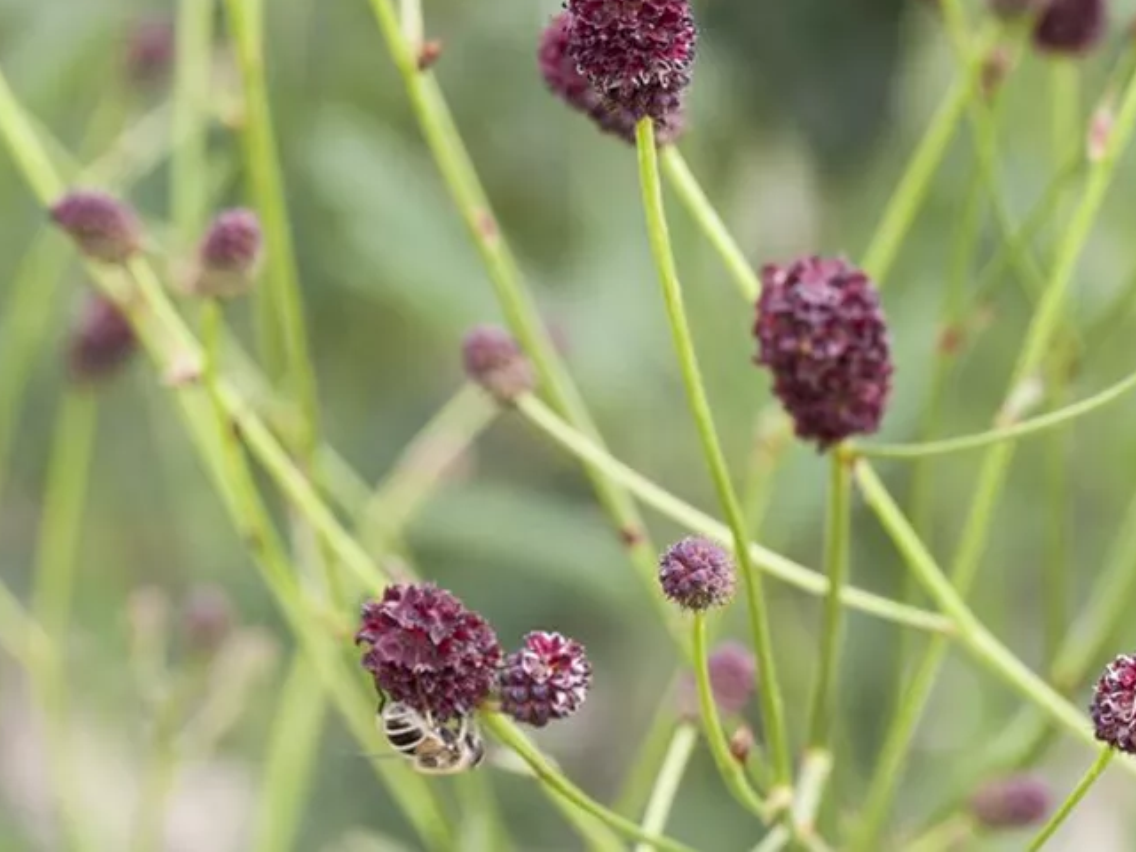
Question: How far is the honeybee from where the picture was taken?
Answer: approx. 33.9cm

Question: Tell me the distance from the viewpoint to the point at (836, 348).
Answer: approx. 32.2cm

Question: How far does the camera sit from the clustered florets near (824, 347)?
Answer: approx. 32.2cm

